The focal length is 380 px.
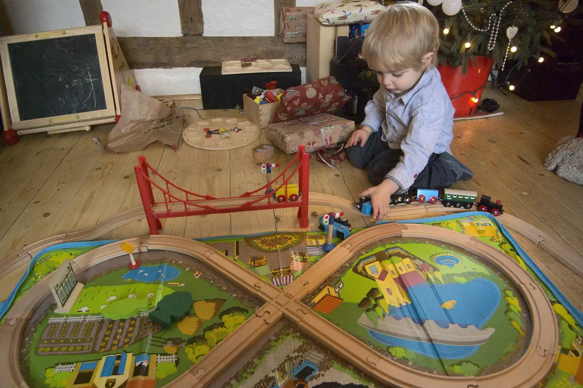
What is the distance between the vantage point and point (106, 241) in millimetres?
1117

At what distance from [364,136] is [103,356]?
112cm

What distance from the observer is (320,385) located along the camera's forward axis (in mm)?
755

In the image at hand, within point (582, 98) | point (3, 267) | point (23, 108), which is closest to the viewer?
point (3, 267)

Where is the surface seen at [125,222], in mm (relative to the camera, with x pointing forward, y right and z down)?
(1220, -531, 91)

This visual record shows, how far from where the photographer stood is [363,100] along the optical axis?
72.6 inches

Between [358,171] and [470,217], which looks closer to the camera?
[470,217]

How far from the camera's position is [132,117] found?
1.78 meters

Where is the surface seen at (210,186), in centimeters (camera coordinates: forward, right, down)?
(142, -30, -3)

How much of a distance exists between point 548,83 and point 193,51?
202cm

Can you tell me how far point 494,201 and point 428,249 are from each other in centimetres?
42

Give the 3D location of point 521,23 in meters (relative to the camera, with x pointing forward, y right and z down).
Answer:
(1.66, 1.00, -0.74)

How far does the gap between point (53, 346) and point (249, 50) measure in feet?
6.20

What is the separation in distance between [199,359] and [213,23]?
193 centimetres

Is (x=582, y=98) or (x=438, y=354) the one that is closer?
(x=438, y=354)

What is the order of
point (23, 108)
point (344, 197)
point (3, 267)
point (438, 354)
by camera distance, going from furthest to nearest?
point (23, 108), point (344, 197), point (3, 267), point (438, 354)

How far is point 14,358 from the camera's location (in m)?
0.79

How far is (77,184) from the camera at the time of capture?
1450 millimetres

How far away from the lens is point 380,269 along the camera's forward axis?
40.2 inches

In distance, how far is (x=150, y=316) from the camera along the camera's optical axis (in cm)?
87

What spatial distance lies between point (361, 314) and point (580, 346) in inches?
18.2

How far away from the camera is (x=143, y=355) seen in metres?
0.80

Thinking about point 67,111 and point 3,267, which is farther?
point 67,111
